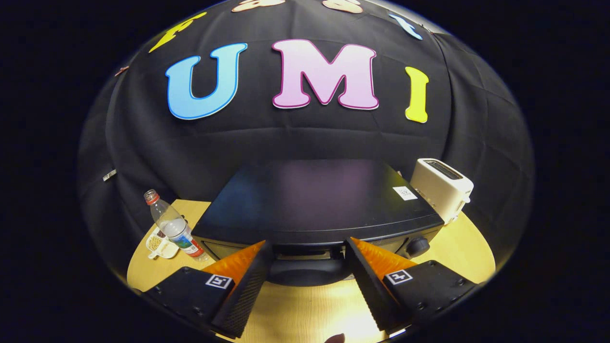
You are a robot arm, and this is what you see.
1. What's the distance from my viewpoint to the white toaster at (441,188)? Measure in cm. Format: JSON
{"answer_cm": 30.3}
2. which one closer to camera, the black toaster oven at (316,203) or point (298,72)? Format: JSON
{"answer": "black toaster oven at (316,203)"}
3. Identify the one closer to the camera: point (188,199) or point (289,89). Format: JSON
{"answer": "point (289,89)"}
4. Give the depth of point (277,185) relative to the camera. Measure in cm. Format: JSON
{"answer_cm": 23.8}
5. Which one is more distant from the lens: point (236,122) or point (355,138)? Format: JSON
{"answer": "point (355,138)"}
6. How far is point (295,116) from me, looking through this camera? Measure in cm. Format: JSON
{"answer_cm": 46.6}
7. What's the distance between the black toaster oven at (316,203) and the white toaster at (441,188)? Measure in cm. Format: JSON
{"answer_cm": 36.6}
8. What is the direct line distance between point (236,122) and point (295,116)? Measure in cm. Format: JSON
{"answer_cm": 18.8}
